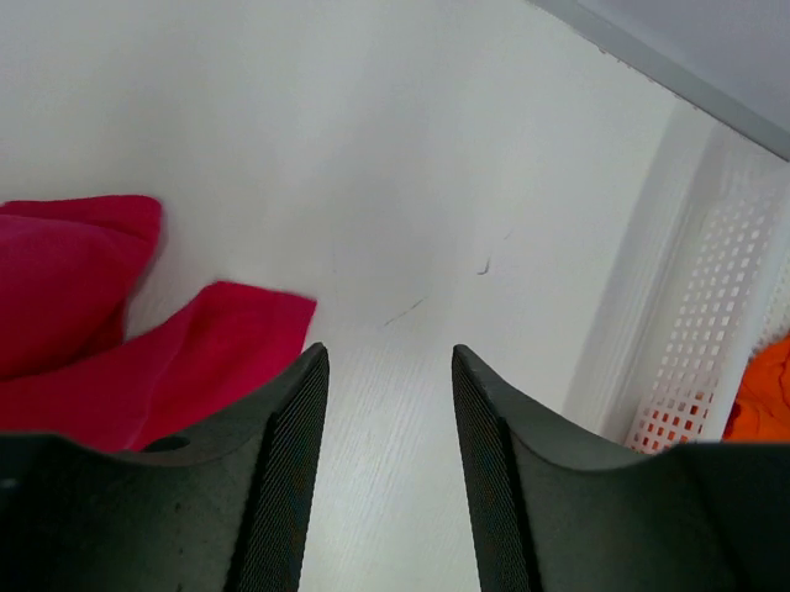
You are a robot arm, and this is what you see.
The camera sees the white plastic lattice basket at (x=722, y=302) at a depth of 325 mm.
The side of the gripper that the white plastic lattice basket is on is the right.
